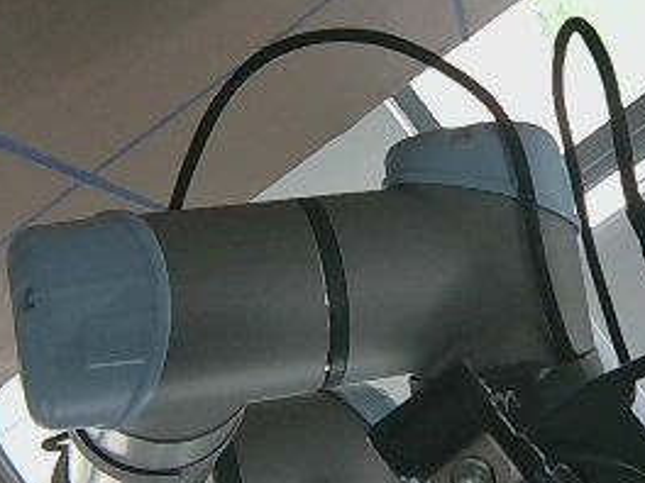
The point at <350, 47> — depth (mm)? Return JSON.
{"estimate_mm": 1176}
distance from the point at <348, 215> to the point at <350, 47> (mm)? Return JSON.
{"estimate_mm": 751}
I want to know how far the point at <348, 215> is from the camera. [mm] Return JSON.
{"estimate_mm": 450}
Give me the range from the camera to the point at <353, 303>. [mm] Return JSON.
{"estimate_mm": 436}
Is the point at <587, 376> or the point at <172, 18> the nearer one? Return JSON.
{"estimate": "point at <587, 376>"}
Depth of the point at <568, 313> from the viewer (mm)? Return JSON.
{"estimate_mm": 451}
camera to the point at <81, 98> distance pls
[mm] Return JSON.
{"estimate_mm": 916}
